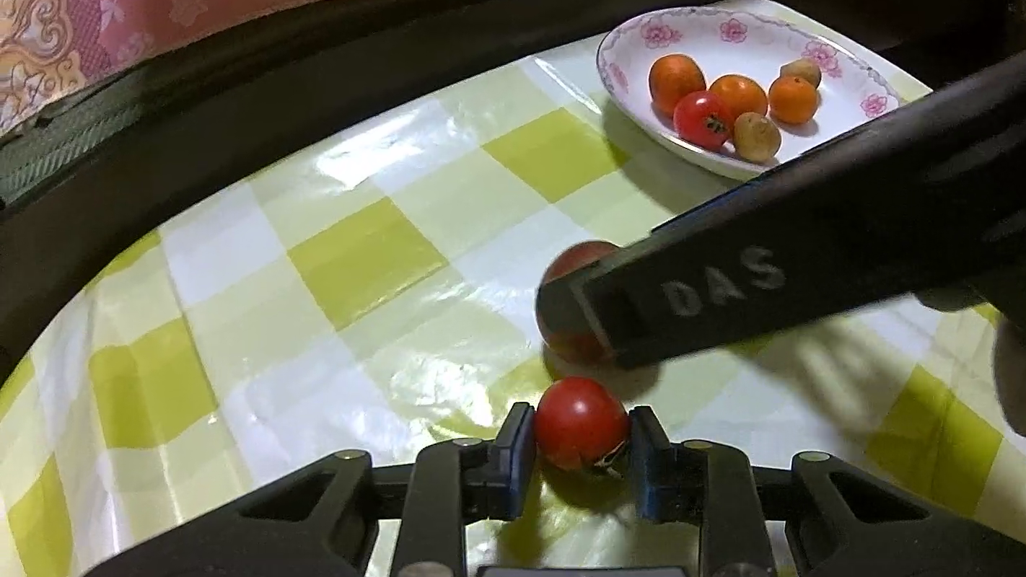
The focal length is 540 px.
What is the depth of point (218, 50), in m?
0.21
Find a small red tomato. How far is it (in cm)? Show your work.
Location: (579, 424)
Opposite edges: (544, 458), (610, 392)
Apparent span = √((610 - 544)² + (458 - 392)²) = 93 px
True span ≈ 2.5 cm
Distance from the camera = focal length · true span / apparent span = 540 · 2.5 / 93 = 14.5 cm
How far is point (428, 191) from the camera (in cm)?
24.4
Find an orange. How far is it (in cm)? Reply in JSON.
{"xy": [791, 96], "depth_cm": 27.2}
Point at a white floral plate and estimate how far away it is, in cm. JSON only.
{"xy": [723, 40], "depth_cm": 32.6}
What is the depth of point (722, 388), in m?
0.19
